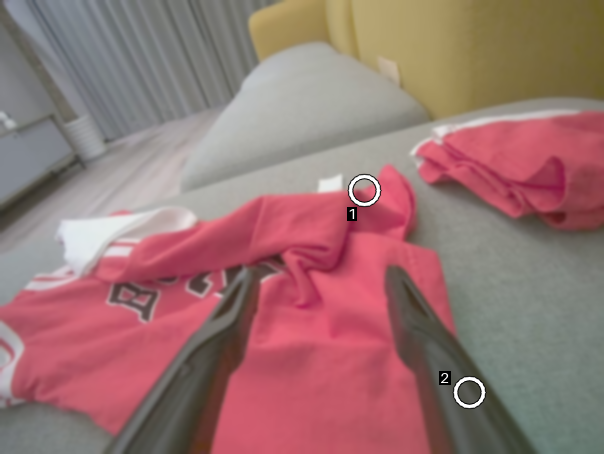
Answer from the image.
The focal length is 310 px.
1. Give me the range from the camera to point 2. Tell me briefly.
Approximately 2.4 inches.
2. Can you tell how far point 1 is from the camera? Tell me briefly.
Approximately 11.2 inches.
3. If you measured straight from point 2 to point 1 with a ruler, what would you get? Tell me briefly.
About 9.2 inches.
